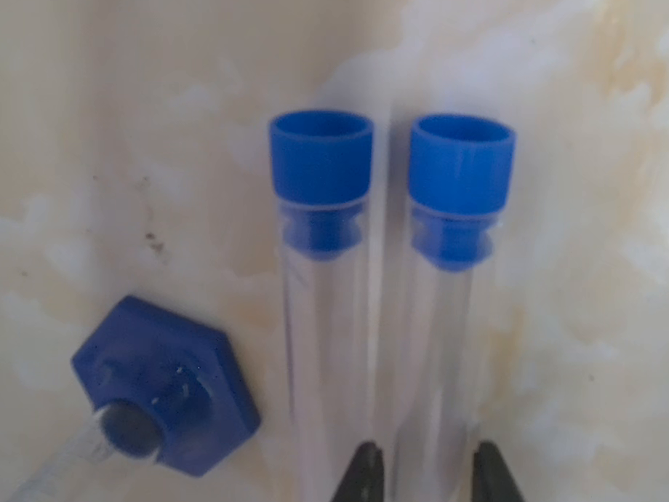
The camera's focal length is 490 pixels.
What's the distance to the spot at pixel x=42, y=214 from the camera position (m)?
roughly 0.114 metres
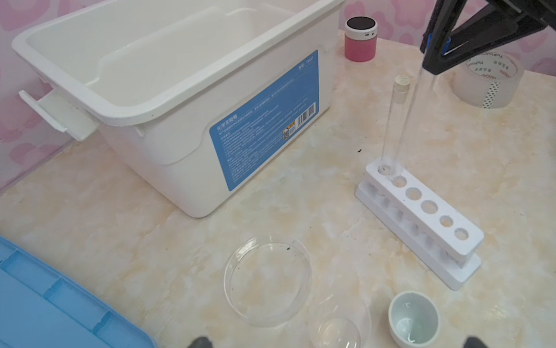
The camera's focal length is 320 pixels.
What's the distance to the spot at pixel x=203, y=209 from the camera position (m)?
roughly 0.401 metres
